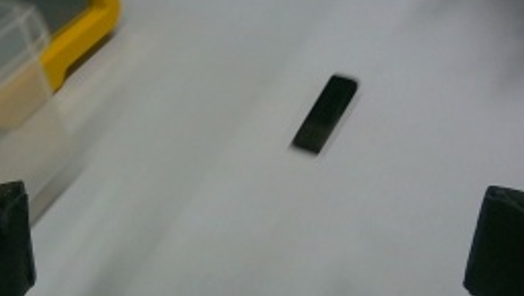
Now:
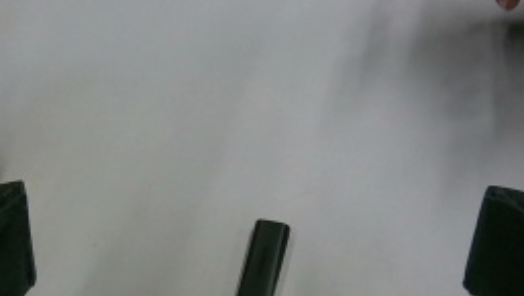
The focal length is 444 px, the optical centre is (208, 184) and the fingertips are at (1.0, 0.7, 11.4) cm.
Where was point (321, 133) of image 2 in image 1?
[396, 34]
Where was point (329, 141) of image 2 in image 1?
[402, 40]
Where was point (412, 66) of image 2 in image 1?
[492, 1]
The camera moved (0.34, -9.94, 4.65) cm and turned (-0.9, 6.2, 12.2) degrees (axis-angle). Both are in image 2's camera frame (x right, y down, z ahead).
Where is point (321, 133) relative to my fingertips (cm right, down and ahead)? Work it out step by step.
Match in image 1: (396, 34)
Lens distortion: small
Without the rotation = (396, 34) rotated by (0.9, -6.2, -12.2) degrees = (308, 1)
Shift in y = 1 − 133 = -132 px
Pixels from centre = 1 − 184 = -183 px
Depth = (focal length × move down − pixels from centre × move ahead) ÷ shift = (444 × (-9.94) − (-183) × 4.65) ÷ (-132) = (-4413.36 − (-850.95)) ÷ (-132) = -3562.41 ÷ (-132) = 27.0 cm
Right of the camera = (x − centre x) × depth ÷ focal length = (321 − 208) × 27.0 ÷ 444 = 6.9 cm
Down from the camera = (y − centre y) × depth ÷ focal length = (133 − 184) × 27.0 ÷ 444 = -3.1 cm
From the fingertips = (right, down, depth) − fingertips = (6.9, -3.1, 27.0) − (1.0, 0.7, 11.4) = (5.9, -3.8, 15.6) cm
Between the fingers? no
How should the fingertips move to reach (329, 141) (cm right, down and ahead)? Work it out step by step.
Match in image 1: (402, 40)
Lens distortion: small
Without the rotation = (402, 40) rotated by (0.9, -6.2, -12.2) degrees = (315, 6)
Shift in y = 6 − 141 = -135 px
Pixels from centre = 6 − 184 = -178 px
Depth = (focal length × move down − pixels from centre × move ahead) ÷ shift = (444 × (-9.94) − (-178) × 4.65) ÷ (-135) = (-4413.36 − (-827.7)) ÷ (-135) = -3585.66 ÷ (-135) = 26.6 cm
Right of the camera = (x − centre x) × depth ÷ focal length = (329 − 208) × 26.6 ÷ 444 = 7.2 cm
Down from the camera = (y − centre y) × depth ÷ focal length = (141 − 184) × 26.6 ÷ 444 = -2.6 cm
From the fingertips = (right, down, depth) − fingertips = (7.2, -2.6, 26.6) − (1.0, 0.7, 11.4) = (6.2, -3.3, 15.2) cm
Between the fingers? no
